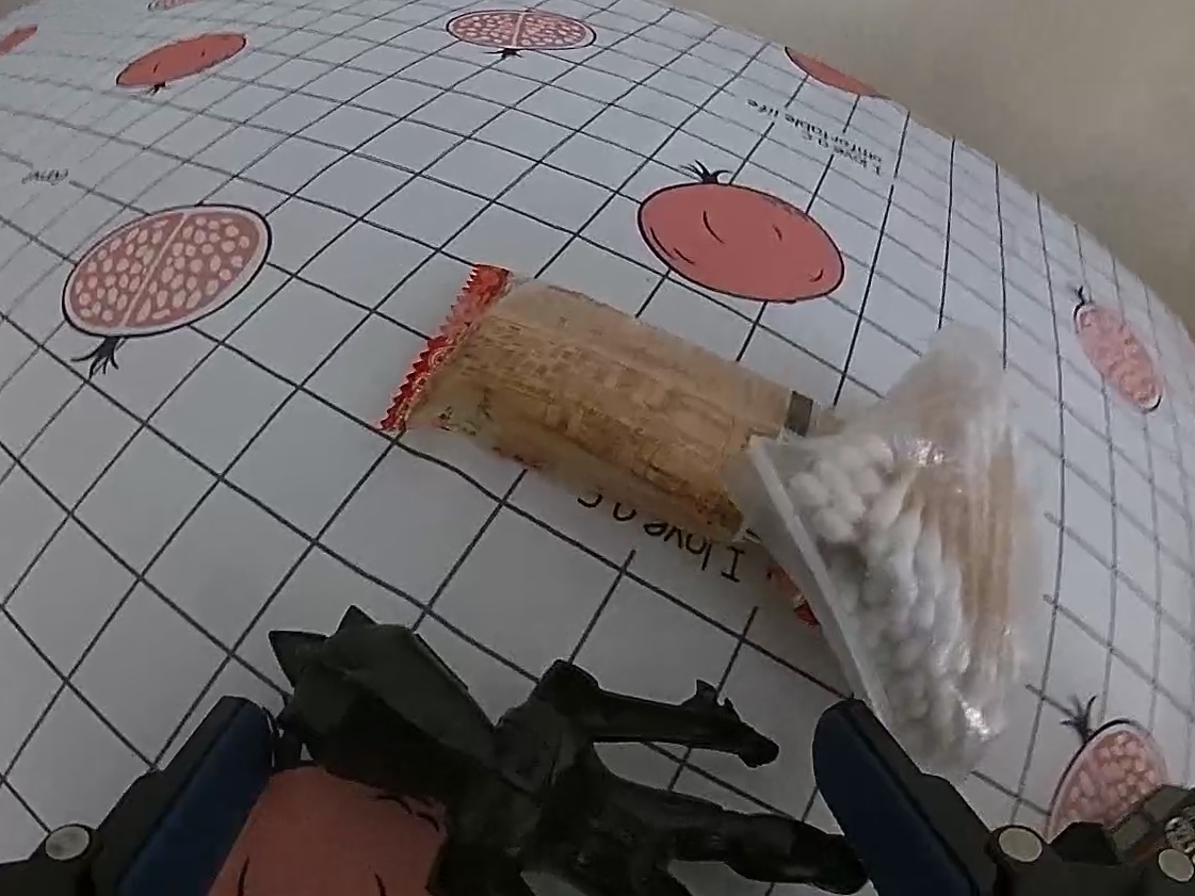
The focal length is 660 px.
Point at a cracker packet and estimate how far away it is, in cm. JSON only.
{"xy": [595, 401], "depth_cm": 12.4}
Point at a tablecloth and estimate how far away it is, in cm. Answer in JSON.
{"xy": [222, 470], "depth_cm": 13.7}
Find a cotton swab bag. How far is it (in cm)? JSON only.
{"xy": [915, 534], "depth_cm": 9.8}
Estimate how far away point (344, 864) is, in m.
0.104
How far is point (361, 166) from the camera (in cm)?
19.1
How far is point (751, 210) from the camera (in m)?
0.199
